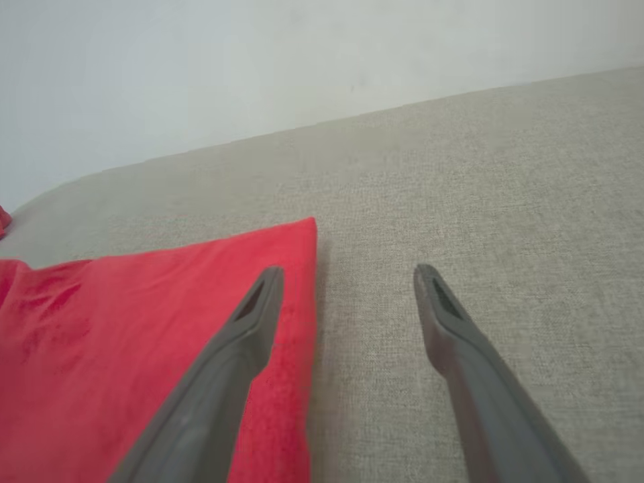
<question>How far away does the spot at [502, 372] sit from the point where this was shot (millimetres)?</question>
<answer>~65 millimetres</answer>
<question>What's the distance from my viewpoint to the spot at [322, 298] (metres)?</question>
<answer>~0.175 metres</answer>
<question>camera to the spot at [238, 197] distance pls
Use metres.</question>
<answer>~0.287 metres</answer>
